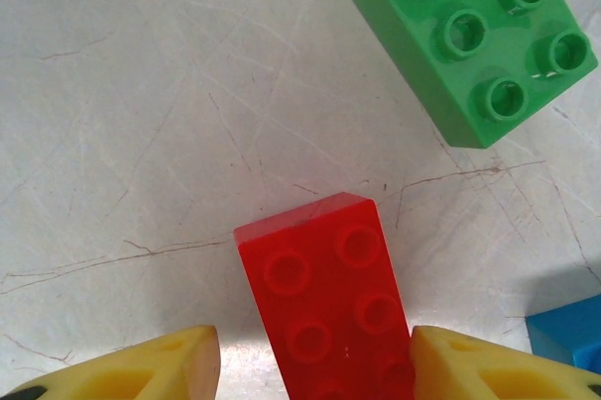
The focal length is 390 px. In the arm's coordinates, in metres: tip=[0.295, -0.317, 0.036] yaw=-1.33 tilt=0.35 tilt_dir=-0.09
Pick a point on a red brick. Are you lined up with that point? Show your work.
Red brick: at (333, 328)
Going straight down, the gripper lands at: (315, 347)
Gap right in the picture: about 0.003 m
Gap up in the picture: about 0.009 m
Picture right, in the arm's axes = (cos(yaw), sin(yaw)) = (cos(-1.33), sin(-1.33)) = (0.238, -0.971)
Picture up, in the arm's axes = (-sin(yaw), cos(yaw)) = (0.971, 0.238)
Move = gap right * picture right + gap up * picture up = 0.003 * (0.238, -0.971) + 0.009 * (0.971, 0.238) = (0.009, -0.001) m
New position = tip + move = (0.295, -0.317) + (0.009, -0.001) = (0.304, -0.318) m
Length of the move = sqrt(0.009^2 + (-0.001)^2) = 0.009 m
Lined up (within 0.02 m)? 0.009 < 0.02, so yes
